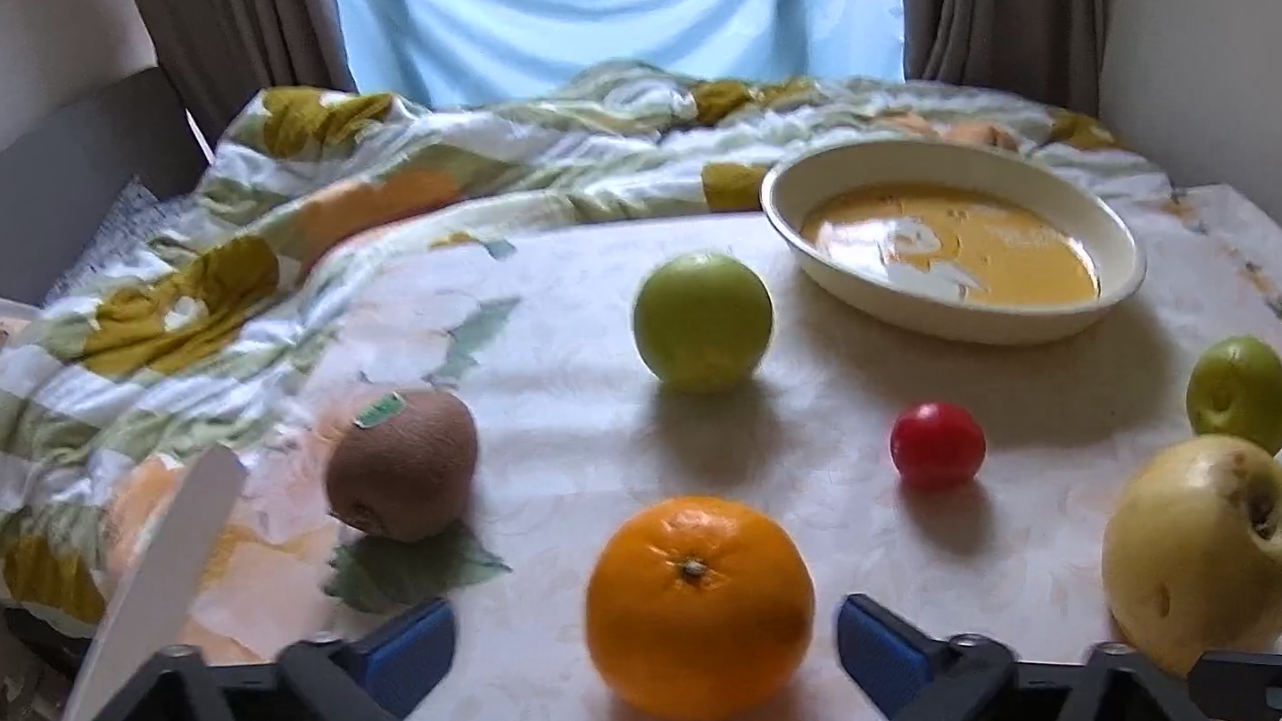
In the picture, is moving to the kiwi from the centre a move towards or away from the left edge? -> Towards
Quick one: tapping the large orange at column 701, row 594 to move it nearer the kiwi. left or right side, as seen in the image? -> Right
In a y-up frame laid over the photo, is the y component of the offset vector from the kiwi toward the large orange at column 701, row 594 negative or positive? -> Negative
